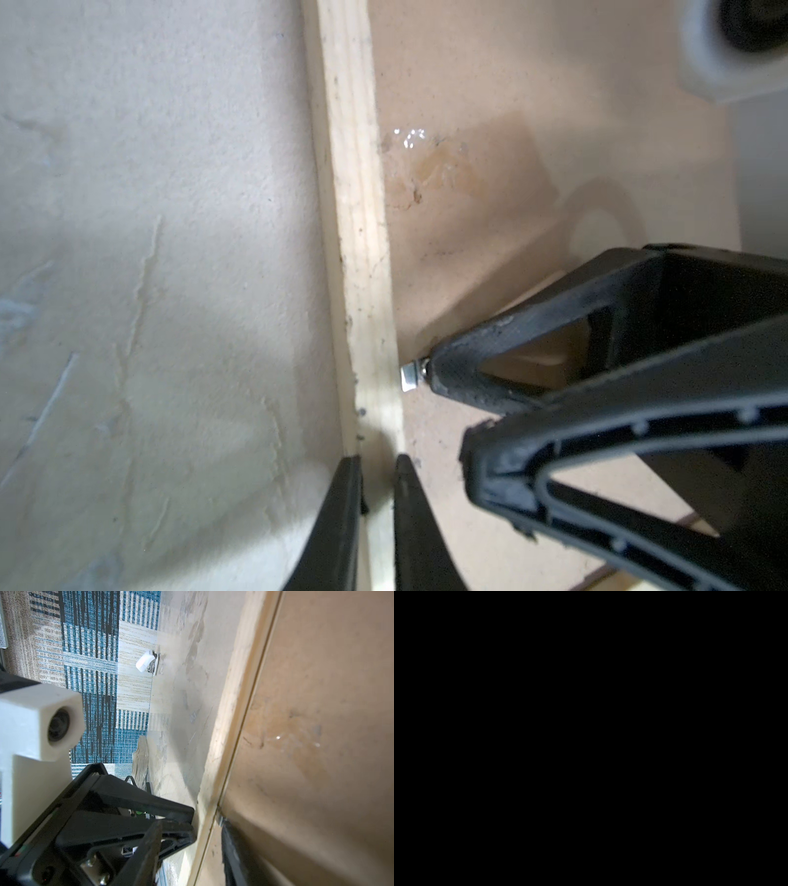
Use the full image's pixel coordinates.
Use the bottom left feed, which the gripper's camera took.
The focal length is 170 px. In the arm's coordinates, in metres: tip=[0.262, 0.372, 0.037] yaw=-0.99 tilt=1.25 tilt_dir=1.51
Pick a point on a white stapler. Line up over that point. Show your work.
White stapler: at (146, 661)
Where the gripper would land: (218, 825)
Error right in the image ~ -0.290 m
Error up in the image ~ 0.258 m
Image right, in the arm's axes = (cos(yaw), sin(yaw)) = (cos(-0.99), sin(-0.99)) = (0.549, -0.836)
Image up, in the arm's axes = (-sin(yaw), cos(yaw)) = (0.836, 0.549)
Move = error right * image right + error up * image up = -0.290 * (0.549, -0.836) + 0.258 * (0.836, 0.549) = (0.056, 0.384) m
New position = tip + move = (0.262, 0.372) + (0.056, 0.384) = (0.318, 0.756) m
Length of the move = sqrt(0.056**2 + 0.384**2) = 0.388 m
Already lined up (within 0.02 m)? 0.388 >= 0.02, so no
